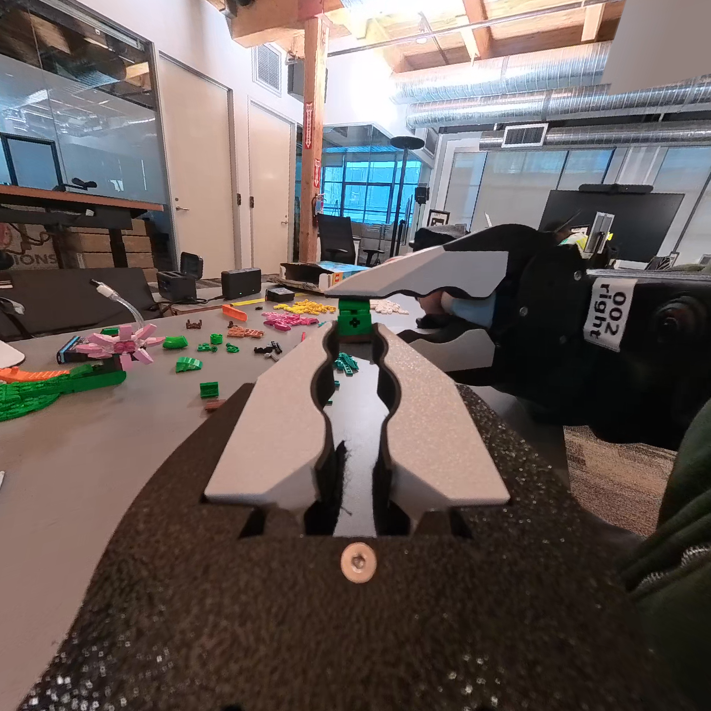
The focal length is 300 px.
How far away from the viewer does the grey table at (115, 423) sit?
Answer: Approximately 0.24 m.
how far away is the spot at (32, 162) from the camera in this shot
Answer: Approximately 1.72 m.
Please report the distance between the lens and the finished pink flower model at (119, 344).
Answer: Approximately 0.27 m.
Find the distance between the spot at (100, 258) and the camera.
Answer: Approximately 3.22 m.
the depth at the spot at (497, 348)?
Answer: Approximately 0.18 m.
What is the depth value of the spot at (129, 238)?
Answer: Approximately 3.39 m.
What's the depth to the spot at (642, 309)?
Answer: Approximately 0.15 m.
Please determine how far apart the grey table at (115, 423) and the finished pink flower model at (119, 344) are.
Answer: Approximately 0.07 m.
